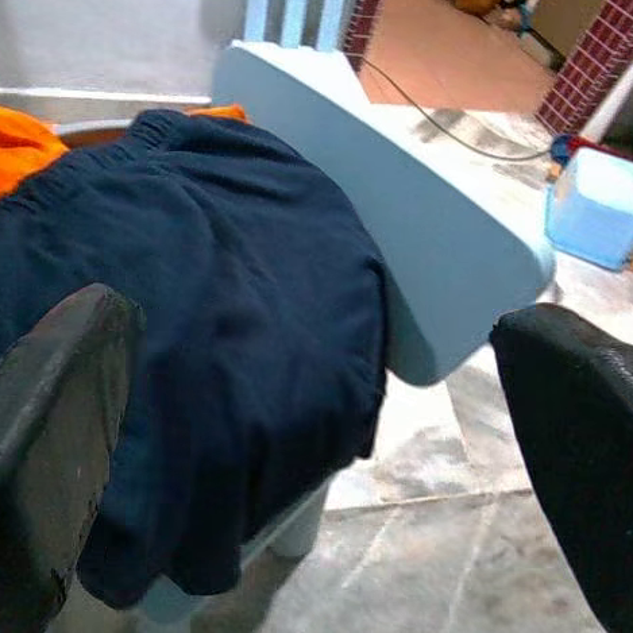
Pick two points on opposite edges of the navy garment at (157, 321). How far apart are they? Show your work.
True span ≈ 28.8 cm
Opposite edges: (36, 174), (300, 494)
Span in the image = √((300 - 36)² + (494 - 174)²) = 415 px
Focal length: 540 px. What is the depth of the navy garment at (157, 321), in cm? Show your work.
Depth = focal length · true span / span in the image = 540 · 28.8 / 415 = 37.5 cm
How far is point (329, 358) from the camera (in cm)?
35.6
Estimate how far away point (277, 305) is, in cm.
36.5
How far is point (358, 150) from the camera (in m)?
0.473
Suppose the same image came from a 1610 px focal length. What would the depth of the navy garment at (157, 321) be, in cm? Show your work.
Depth = focal length · true span / span in the image = 1610 · 28.8 / 415 = 111.7 cm
